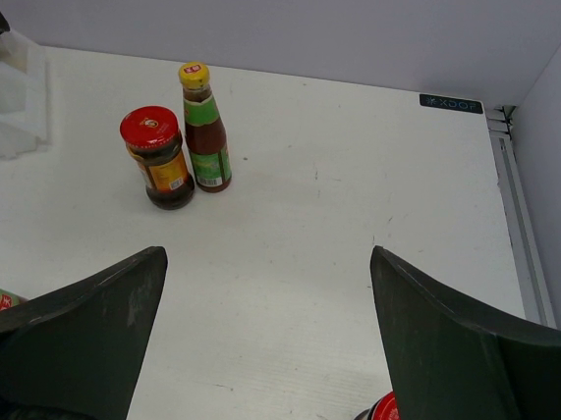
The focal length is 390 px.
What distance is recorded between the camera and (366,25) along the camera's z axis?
2.026 ft

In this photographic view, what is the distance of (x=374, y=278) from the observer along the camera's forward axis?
0.146m

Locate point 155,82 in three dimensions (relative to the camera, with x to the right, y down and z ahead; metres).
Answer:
(-0.225, -0.229, 0.695)

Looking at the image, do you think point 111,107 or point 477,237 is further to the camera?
point 111,107

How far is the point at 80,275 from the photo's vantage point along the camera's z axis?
0.481 m

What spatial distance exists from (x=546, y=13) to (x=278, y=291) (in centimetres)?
55.9

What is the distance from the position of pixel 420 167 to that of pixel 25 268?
56.9 cm

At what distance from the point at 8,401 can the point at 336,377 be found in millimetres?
398

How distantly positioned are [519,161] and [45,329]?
2.425 feet

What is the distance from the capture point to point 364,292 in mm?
475

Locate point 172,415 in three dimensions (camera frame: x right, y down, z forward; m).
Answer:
(-0.112, 0.213, 0.393)

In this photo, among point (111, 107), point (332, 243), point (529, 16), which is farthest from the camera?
point (111, 107)

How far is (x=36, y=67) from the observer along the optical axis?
0.661 metres

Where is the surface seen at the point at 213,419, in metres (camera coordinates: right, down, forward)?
(-0.069, 0.217, 0.392)

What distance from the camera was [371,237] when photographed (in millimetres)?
520

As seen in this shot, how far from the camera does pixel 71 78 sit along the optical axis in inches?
27.53

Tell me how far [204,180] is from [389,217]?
26.3 centimetres

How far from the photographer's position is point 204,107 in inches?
17.42

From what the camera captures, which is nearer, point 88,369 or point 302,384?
point 88,369

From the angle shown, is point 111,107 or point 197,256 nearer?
point 197,256

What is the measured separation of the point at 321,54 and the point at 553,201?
432 mm

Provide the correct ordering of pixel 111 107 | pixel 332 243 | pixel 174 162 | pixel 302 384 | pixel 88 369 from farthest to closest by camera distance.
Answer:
pixel 111 107 > pixel 332 243 > pixel 174 162 > pixel 302 384 > pixel 88 369

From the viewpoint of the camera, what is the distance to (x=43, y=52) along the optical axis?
2.306ft
